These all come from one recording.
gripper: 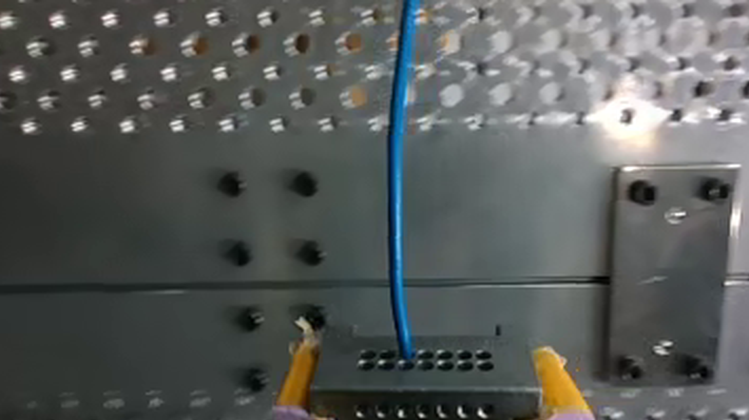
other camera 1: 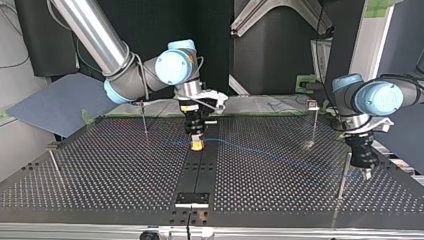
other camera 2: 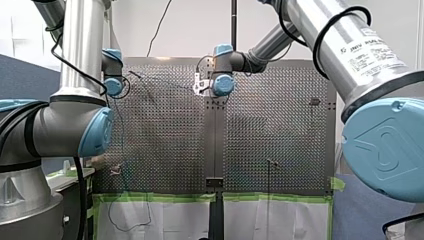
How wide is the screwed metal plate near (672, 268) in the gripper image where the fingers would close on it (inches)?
2.0

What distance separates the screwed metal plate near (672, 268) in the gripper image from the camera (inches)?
10.8

